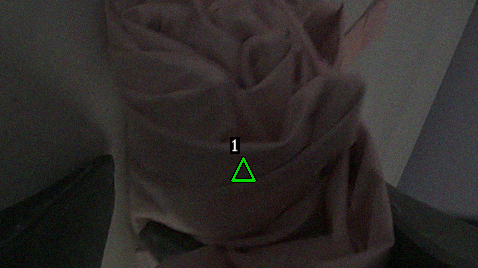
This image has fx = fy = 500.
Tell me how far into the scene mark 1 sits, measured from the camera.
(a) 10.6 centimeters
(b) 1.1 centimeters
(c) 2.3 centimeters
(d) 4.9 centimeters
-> (a) 10.6 centimeters
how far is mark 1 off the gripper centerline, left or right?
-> Right 0.7 centimeters.
